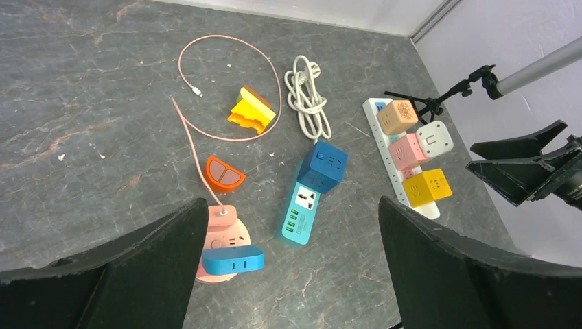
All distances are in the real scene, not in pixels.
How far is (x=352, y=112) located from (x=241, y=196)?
34.3 cm

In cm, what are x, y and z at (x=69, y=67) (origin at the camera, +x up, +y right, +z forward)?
(15.2, -35.0, 45.5)

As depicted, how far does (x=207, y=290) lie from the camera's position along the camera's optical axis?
41.9cm

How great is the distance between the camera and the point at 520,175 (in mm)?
385

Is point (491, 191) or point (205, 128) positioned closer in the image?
point (205, 128)

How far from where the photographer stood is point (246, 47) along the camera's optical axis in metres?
0.627

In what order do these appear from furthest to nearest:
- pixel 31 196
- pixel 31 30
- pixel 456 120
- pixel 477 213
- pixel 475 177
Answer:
1. pixel 456 120
2. pixel 475 177
3. pixel 477 213
4. pixel 31 30
5. pixel 31 196

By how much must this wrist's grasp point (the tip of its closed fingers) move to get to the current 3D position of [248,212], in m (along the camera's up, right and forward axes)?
(-0.058, -0.075, 0.340)

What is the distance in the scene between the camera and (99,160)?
0.423 m

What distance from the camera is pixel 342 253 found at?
0.535 m

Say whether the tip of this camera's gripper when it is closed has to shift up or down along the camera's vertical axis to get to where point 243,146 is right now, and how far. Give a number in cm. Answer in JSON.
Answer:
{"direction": "up", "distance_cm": 5.3}

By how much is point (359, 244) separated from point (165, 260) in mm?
499

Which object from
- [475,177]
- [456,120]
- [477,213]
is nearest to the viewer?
[477,213]

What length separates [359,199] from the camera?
59.7cm

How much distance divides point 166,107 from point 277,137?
7.95 inches

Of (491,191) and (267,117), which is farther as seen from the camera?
(491,191)

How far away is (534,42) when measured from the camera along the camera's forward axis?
0.709 meters

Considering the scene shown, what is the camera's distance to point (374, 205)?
609 mm

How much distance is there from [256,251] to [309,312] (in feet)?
0.646

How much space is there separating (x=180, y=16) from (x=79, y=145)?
1.060ft

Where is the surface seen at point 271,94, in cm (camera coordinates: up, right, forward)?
(14.6, -5.0, 60.7)

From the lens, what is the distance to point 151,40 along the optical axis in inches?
21.06

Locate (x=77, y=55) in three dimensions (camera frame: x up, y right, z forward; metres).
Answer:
(0.176, -0.347, 0.468)

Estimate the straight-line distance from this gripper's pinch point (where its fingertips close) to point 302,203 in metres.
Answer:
0.357

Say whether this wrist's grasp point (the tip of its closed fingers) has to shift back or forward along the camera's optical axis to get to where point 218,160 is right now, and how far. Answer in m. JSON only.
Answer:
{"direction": "forward", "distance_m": 0.318}

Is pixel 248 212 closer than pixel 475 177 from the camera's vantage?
Yes

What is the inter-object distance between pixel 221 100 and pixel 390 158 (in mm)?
372
